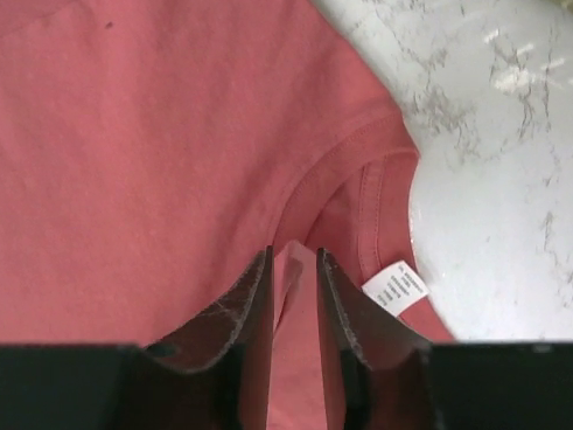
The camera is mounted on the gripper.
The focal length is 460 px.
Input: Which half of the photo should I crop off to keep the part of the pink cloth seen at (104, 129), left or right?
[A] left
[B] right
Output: [B] right
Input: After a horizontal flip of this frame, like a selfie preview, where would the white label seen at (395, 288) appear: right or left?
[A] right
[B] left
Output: [B] left
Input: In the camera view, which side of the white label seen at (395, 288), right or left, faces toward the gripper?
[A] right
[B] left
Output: [B] left
